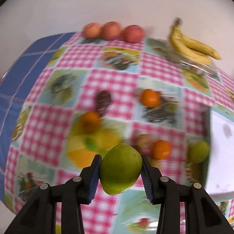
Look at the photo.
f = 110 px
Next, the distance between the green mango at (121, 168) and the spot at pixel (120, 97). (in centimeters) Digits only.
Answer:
17.5
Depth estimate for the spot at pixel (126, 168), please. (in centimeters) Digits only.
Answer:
8.7
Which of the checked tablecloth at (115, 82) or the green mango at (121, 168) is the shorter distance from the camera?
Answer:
green mango
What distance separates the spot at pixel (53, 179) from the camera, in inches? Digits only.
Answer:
6.7
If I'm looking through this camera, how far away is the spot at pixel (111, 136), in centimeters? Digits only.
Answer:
20.8
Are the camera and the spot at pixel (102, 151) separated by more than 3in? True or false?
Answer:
true
